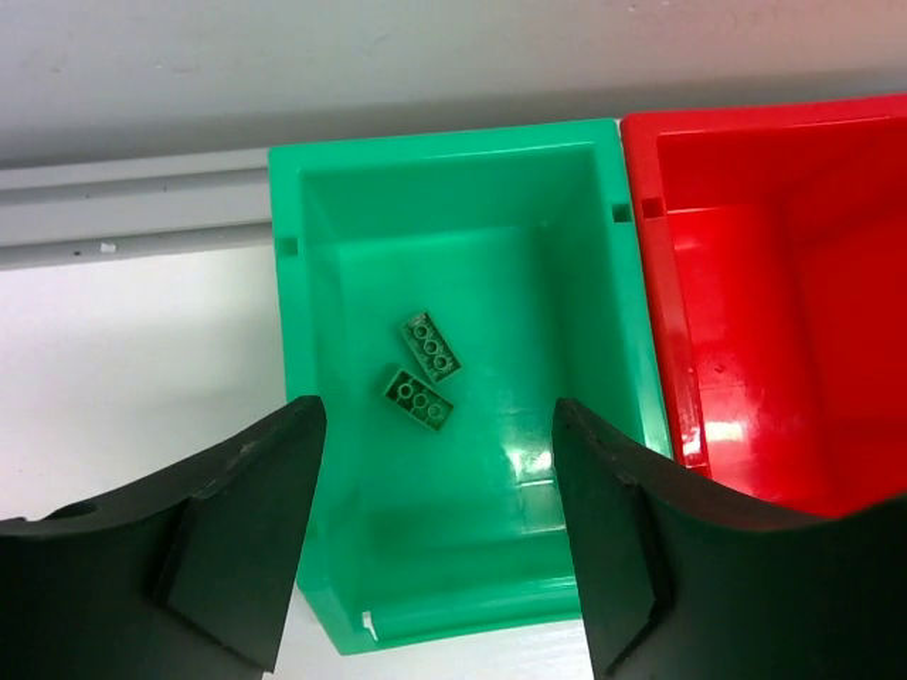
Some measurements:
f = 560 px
From the wrist camera, does the green bin at (499, 233) show up left or right of the gripper?
Options: left | right
right
Is the pointing axis of your fingers within 3 centimeters of the separate green lego at (432, 353)?
Options: No | Yes
No
Quick one: lateral offset from the jaws to the red bin at (773, 206)?
Options: left 16 centimeters | right 16 centimeters
right 16 centimeters
